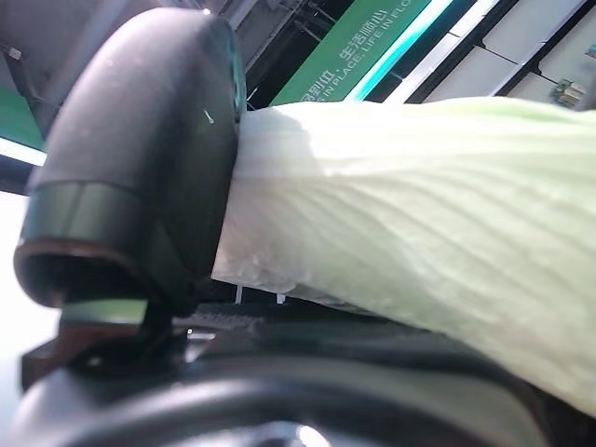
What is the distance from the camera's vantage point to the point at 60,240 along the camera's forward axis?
4.6cm

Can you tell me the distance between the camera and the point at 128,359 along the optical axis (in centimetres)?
5.1

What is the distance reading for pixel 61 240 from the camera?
46mm

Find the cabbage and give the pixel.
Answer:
(419, 213)

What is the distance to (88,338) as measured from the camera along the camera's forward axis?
5.0 cm

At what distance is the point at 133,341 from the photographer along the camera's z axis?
0.165 ft
